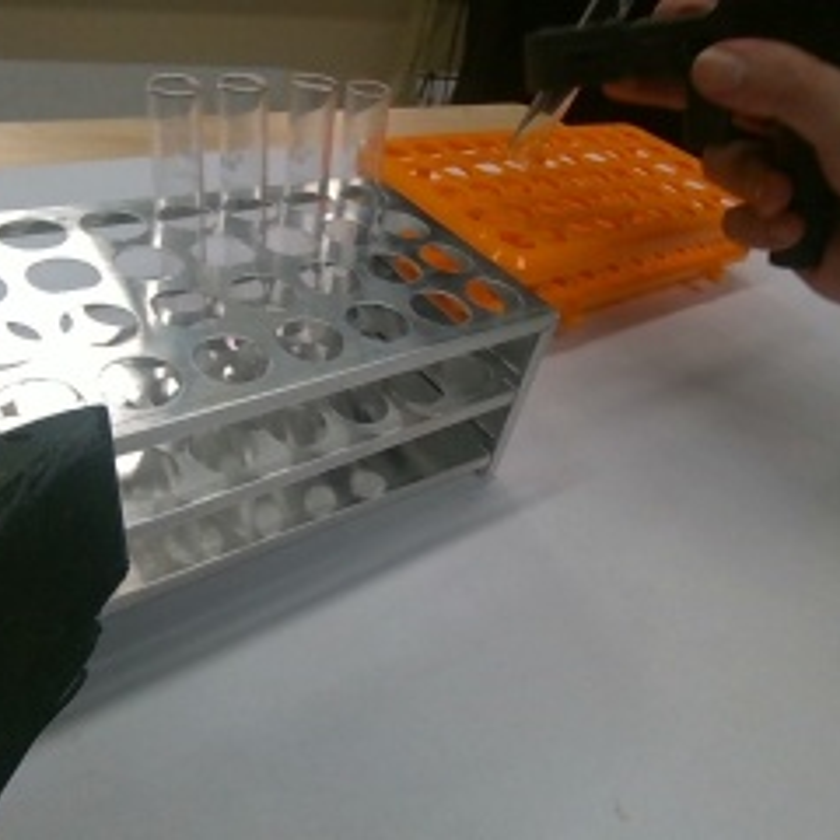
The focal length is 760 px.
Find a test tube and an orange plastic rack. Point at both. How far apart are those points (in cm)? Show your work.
Test tube: at (176, 92), depth ≈ 21.3 cm
Orange plastic rack: at (593, 218), depth ≈ 37.8 cm
Gap in the image plane ≈ 15.7 cm
Depth gap = 37.8 - 21.3 = 16.5 cm
Total distance = √(gap in the image plane² + depth gap²) = √(15.7² + 16.5²) = 22.8 cm
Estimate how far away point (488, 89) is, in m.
1.492
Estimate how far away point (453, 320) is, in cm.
23.2
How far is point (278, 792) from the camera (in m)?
0.185
